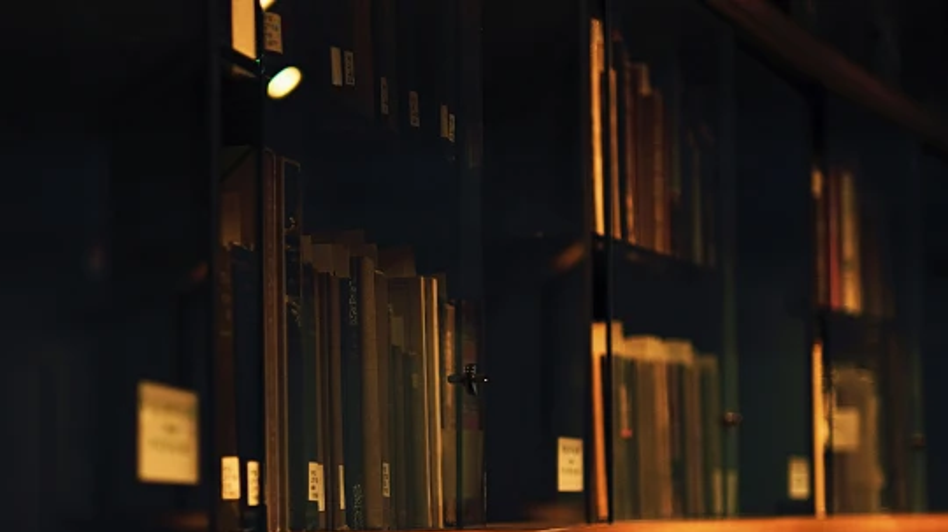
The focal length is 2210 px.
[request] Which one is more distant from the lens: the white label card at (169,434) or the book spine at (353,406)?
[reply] the book spine
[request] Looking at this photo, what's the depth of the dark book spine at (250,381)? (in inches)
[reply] about 80.9 in
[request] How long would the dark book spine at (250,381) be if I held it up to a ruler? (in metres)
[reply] about 0.261 m
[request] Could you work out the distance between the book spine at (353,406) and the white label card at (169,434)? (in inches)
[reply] about 15.3 in
